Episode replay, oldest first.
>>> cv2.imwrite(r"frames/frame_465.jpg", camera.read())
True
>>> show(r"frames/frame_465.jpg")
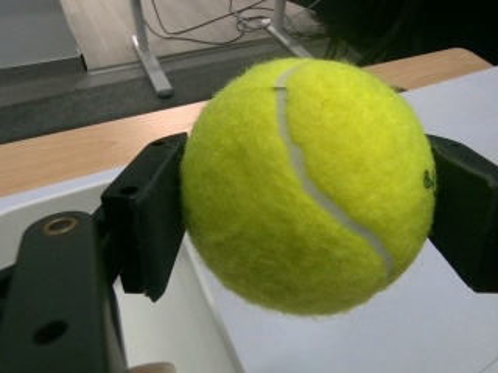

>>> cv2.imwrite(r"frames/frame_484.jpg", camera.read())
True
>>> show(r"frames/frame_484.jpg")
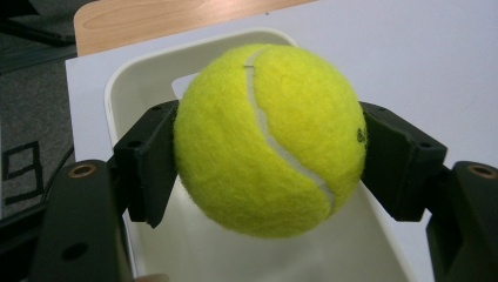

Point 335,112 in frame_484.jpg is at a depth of 78mm.
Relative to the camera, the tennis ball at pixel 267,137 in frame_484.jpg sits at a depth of 72mm.
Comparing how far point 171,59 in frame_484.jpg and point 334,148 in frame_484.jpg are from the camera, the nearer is point 334,148 in frame_484.jpg.
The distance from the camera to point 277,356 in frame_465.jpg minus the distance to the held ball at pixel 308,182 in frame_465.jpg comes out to 162mm.
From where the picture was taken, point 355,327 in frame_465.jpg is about 249mm away.
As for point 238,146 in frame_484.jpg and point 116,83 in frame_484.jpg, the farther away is point 116,83 in frame_484.jpg.
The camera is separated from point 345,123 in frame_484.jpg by 80mm.
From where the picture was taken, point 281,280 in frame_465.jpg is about 79mm away.
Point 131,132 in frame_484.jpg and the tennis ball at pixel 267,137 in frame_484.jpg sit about 44mm from each other.
